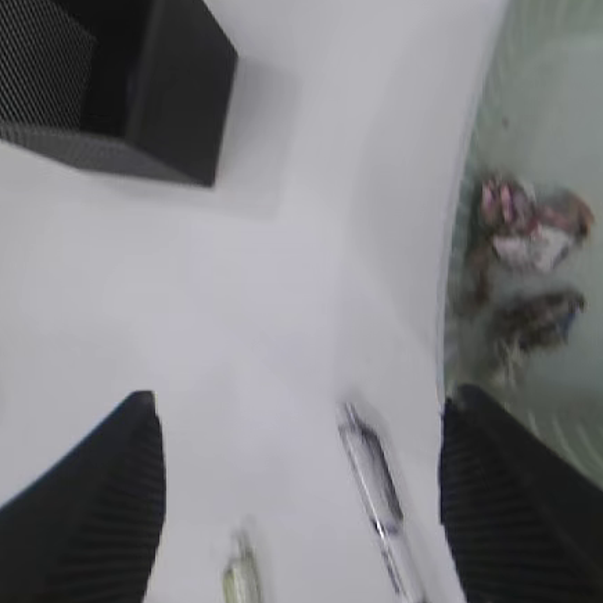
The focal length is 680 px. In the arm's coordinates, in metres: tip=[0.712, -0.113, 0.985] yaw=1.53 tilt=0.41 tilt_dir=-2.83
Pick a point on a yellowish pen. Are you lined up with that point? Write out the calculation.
Yellowish pen: at (240, 589)
Going straight down, the gripper lands at: (354, 303)
Error right in the picture ~ -0.050 m
Error up in the picture ~ -0.126 m
Picture right, in the arm's axes = (cos(yaw), sin(yaw)) = (cos(1.53), sin(1.53)) = (0.041, 0.999)
Picture up, in the arm's axes = (-sin(yaw), cos(yaw)) = (-0.999, 0.041)
Move = error right * picture right + error up * picture up = -0.050 * (0.041, 0.999) + (-0.126) * (-0.999, 0.041) = (0.124, -0.055) m
Target = tip + move = (0.712, -0.113) + (0.124, -0.055) = (0.836, -0.168) m
Distance to move = sqrt(0.124**2 + (-0.055)**2) = 0.136 m
Lined up (within 0.02 m)? 0.136 >= 0.02, so no
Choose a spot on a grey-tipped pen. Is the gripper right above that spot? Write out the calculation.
Grey-tipped pen: at (383, 513)
Going straight down, the gripper lands at: (354, 303)
Error right in the picture ~ 0.014 m
Error up in the picture ~ -0.090 m
Picture right, in the arm's axes = (cos(yaw), sin(yaw)) = (cos(1.53), sin(1.53)) = (0.041, 0.999)
Picture up, in the arm's axes = (-sin(yaw), cos(yaw)) = (-0.999, 0.041)
Move = error right * picture right + error up * picture up = 0.014 * (0.041, 0.999) + (-0.090) * (-0.999, 0.041) = (0.090, 0.010) m
Target = tip + move = (0.712, -0.113) + (0.090, 0.010) = (0.802, -0.103) m
Distance to move = sqrt(0.090**2 + 0.010**2) = 0.091 m
Lined up (within 0.02 m)? 0.091 >= 0.02, so no
